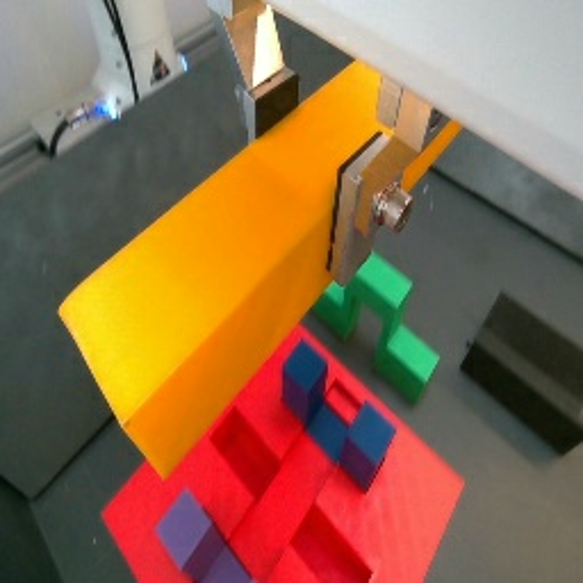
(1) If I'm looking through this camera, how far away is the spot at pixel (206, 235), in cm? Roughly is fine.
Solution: 12 cm
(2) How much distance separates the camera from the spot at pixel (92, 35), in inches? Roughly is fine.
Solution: 28 in
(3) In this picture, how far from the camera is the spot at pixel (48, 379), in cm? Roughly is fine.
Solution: 37 cm
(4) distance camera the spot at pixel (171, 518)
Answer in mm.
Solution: 260 mm
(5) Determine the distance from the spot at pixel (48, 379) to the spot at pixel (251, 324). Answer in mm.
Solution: 349 mm
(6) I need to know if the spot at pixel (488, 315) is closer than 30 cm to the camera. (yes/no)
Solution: no
